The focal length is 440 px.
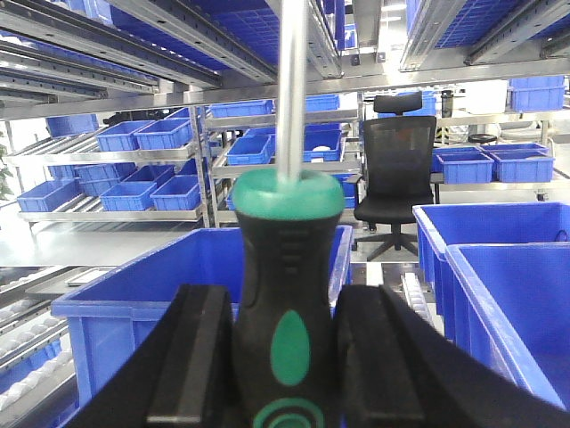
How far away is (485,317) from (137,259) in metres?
0.526

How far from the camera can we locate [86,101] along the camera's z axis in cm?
112.4

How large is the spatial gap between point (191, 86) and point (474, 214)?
0.756 meters

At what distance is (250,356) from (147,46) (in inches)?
29.11

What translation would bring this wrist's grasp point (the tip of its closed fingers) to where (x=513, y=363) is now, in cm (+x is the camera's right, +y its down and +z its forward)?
(17.9, 9.9, 22.8)

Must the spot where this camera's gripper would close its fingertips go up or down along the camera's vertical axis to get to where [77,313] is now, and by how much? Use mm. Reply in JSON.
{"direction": "down", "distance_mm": 106}

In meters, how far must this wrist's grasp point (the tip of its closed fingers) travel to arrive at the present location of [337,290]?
0.434

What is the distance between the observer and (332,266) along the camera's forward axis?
0.664 m

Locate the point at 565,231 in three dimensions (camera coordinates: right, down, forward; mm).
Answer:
(640, 72, 1012)

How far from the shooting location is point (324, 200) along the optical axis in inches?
3.87

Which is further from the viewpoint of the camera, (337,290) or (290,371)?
(337,290)

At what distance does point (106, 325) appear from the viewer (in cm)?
53.2

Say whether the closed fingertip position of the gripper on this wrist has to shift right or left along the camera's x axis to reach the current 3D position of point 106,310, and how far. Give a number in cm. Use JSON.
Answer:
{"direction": "left", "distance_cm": 21.0}

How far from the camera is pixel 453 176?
3144 millimetres

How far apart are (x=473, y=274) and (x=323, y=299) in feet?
1.634

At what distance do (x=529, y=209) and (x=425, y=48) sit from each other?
0.530m

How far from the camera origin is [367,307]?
0.333 feet

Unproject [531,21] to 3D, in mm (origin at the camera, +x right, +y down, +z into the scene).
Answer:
(325, -236, 586)

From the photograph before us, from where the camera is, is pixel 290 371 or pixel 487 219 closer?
pixel 290 371

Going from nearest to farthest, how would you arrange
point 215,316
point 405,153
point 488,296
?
point 215,316 → point 488,296 → point 405,153

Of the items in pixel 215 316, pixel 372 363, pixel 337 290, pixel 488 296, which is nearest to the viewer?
pixel 372 363

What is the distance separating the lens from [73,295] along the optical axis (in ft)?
1.857

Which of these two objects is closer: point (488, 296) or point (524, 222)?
point (488, 296)

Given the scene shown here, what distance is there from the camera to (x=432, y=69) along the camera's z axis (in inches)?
38.36

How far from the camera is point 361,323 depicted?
9.6 centimetres

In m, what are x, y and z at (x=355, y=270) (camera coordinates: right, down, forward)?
(0.179, 0.181, 1.118)

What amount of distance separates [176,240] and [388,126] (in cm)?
225.8
